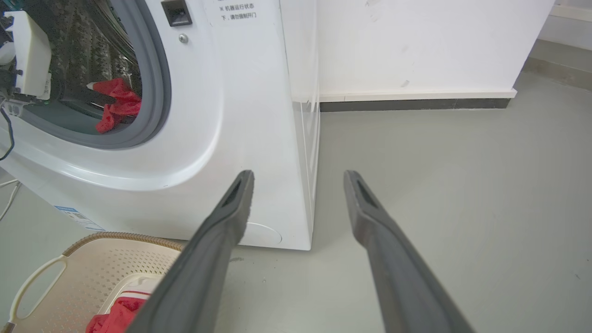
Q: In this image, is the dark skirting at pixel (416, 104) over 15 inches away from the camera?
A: yes
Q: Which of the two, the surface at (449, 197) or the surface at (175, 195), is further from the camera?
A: the surface at (449, 197)
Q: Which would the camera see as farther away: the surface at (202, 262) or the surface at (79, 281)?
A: the surface at (79, 281)
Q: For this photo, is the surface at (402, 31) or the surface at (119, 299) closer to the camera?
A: the surface at (119, 299)
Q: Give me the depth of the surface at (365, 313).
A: about 17.0 inches
